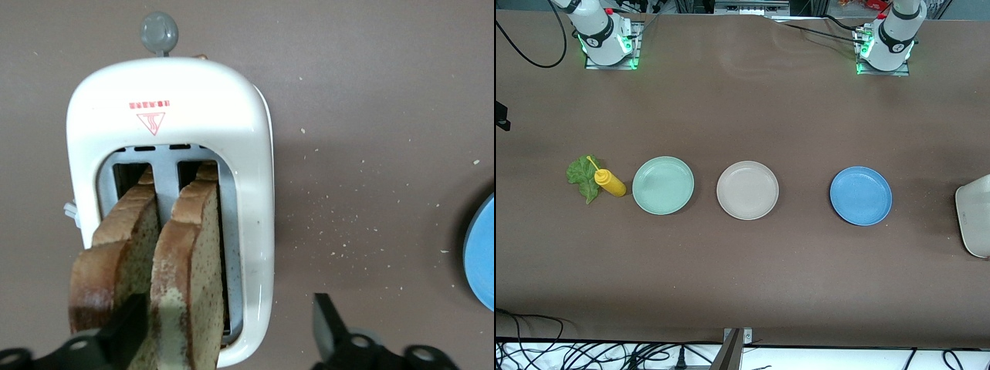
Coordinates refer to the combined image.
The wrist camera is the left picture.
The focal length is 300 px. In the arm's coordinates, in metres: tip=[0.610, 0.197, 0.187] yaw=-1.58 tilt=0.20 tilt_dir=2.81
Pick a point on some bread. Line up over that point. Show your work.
Bread: at (166, 270)
Where the gripper would land: (237, 267)
Error right in the image ≈ -0.022 m
Error up in the image ≈ 0.037 m
Image right, in the arm's axes = (cos(yaw), sin(yaw)) = (cos(-1.58), sin(-1.58)) = (-0.009, -1.000)
Image up, in the arm's axes = (-sin(yaw), cos(yaw)) = (1.000, -0.009)
Move = error right × image right + error up × image up = -0.022 × (-0.009, -1.000) + 0.037 × (1.000, -0.009) = (0.037, 0.022) m
Goal = tip + move = (0.610, 0.197) + (0.037, 0.022) = (0.647, 0.219) m
Length of the move = √(0.037² + 0.022²) = 0.043 m
Lined up before moving (within 0.02 m)? 0.043 ≥ 0.02, so no
